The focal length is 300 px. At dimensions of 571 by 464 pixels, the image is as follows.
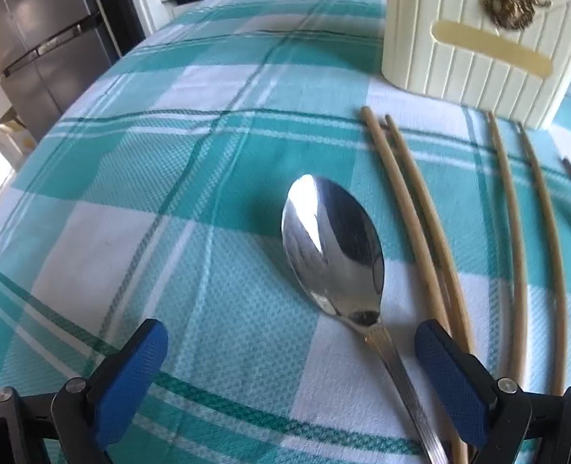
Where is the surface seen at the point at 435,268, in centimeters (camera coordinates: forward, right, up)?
(12.1, 6.8, -1.6)

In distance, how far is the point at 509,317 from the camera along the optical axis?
0.102m

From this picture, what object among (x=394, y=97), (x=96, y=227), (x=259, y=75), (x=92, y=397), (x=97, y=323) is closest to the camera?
(x=92, y=397)

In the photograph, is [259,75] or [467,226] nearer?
[467,226]

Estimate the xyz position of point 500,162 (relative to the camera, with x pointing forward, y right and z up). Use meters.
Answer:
(0.150, 0.138, 0.045)

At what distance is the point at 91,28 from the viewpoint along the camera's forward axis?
541 mm

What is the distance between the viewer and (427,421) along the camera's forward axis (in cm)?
8.7

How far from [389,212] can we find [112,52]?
0.872 metres

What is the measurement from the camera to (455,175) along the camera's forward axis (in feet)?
0.490

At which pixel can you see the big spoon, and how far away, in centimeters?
(335,252), 12.0 centimeters

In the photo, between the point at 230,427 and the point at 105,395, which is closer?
the point at 105,395

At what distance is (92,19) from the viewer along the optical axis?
51.9 centimetres

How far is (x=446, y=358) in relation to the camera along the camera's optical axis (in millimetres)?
80

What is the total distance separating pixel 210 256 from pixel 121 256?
5.3 centimetres

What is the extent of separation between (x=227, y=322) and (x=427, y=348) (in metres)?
0.081

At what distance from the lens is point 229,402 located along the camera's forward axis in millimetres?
102

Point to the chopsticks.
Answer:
[416, 237]

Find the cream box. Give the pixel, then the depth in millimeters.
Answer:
[484, 36], 132 millimeters

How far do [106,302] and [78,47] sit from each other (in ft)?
3.033

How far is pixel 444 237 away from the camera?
0.127 m
